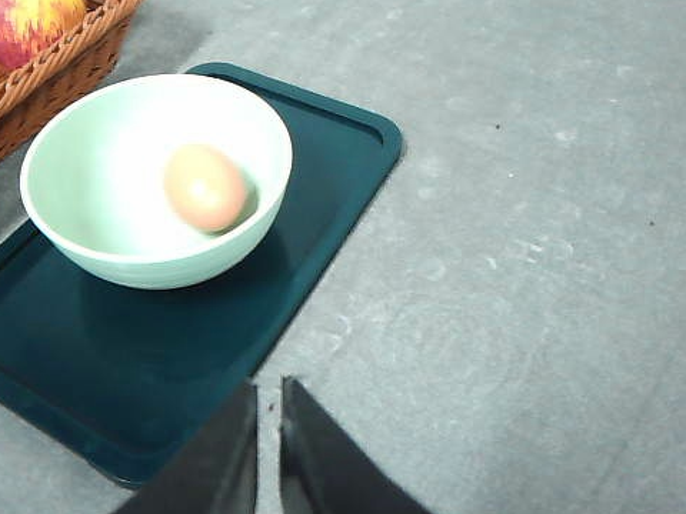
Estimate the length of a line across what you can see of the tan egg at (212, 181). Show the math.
Actual size ≈ 4.2 cm
Edges: (179, 215), (233, 161)
Size in pixels = √((233 − 179)² + (215 − 161)²) = 76 px
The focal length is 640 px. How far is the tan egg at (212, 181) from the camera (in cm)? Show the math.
Depth = focal length × actual size ÷ size in pixels = 640 × 4.2 ÷ 76 = 35.4 cm
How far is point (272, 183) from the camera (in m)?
0.327
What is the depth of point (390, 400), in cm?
30.4
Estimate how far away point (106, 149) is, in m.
0.359
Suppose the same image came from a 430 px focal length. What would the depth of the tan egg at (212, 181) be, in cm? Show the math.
Depth = focal length × actual size ÷ size in pixels = 430 × 4.2 ÷ 76 = 23.8 cm
